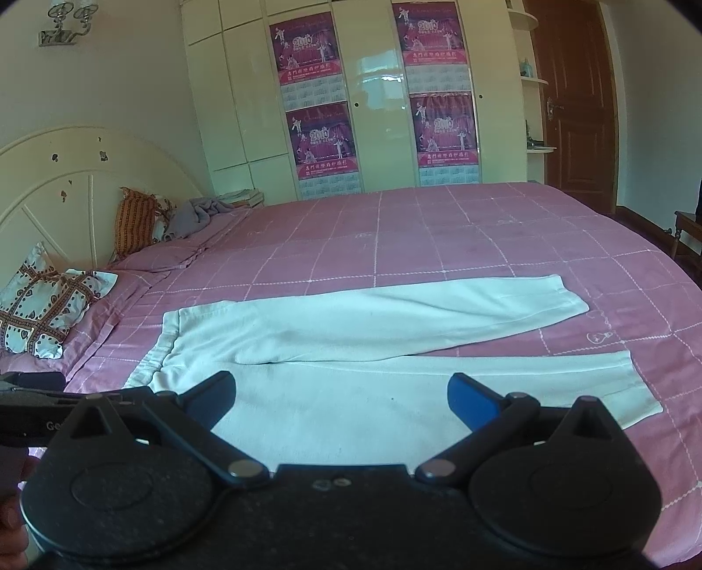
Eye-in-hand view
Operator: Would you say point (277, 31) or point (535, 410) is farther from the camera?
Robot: point (277, 31)
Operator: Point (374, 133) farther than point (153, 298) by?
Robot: around 92.2 centimeters
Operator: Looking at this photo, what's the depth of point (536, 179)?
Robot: around 207.4 centimeters
